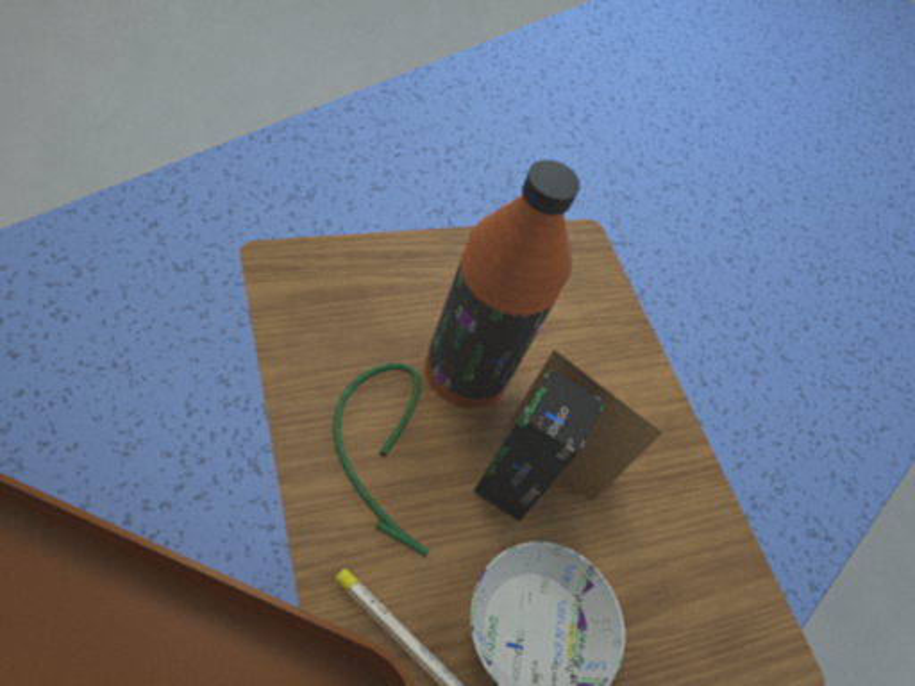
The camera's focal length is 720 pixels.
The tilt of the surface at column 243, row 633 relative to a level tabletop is 0 deg.
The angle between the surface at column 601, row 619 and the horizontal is 57 deg.
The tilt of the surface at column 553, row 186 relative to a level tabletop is 1 deg.
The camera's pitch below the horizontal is 54 deg.
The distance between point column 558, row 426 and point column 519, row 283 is 9 cm.
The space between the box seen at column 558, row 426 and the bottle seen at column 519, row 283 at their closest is 4 cm.
